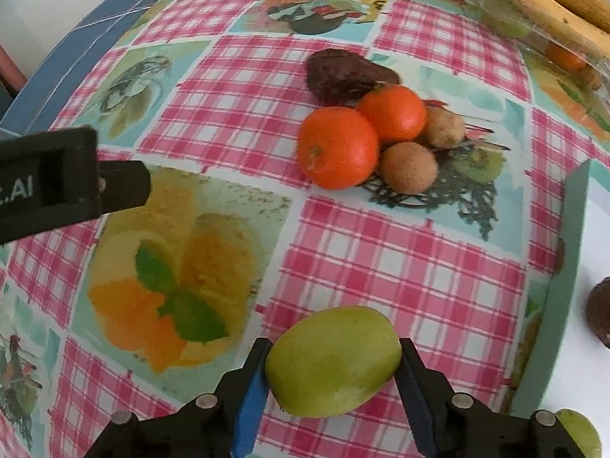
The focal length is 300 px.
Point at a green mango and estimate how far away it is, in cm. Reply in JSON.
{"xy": [332, 360], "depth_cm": 9.4}
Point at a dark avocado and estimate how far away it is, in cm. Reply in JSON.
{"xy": [347, 74], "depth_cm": 13.3}
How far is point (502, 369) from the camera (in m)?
0.126
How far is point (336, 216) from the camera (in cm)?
14.3
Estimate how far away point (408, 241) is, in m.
0.140
